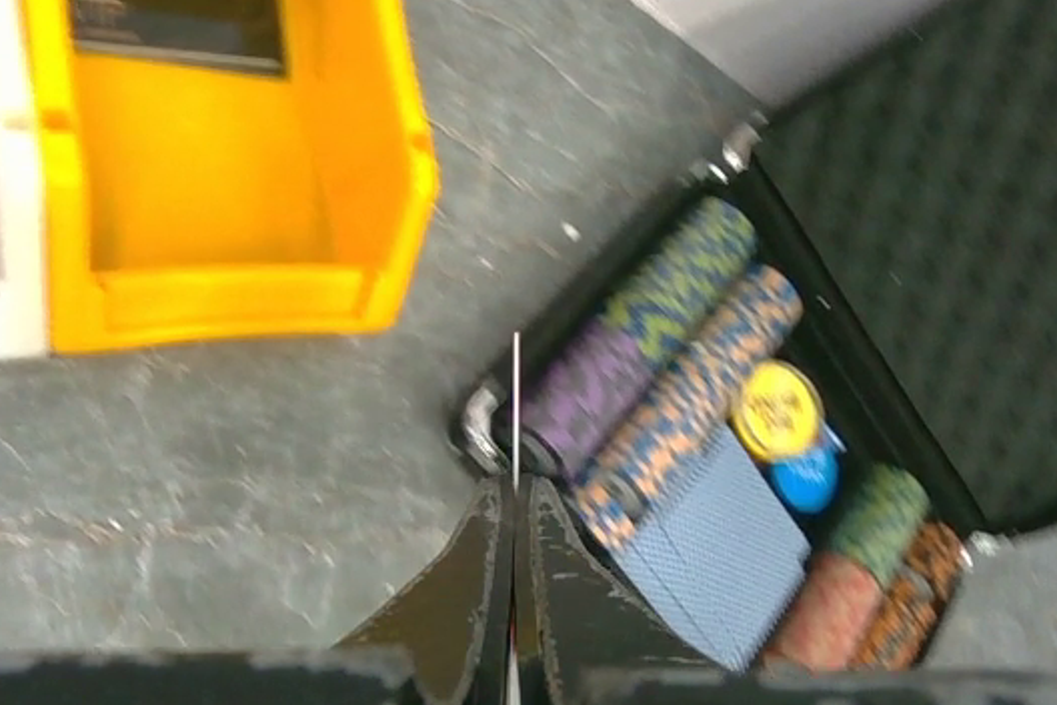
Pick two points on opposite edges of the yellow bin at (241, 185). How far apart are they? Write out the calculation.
Physical size ≈ 11.9 cm
Opposite edges: (40, 132), (422, 105)
Size in pixels = √((422 − 40)² + (132 − 105)²) = 383 px
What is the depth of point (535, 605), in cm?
9.2
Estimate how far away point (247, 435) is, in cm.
33.2
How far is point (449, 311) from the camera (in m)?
0.388
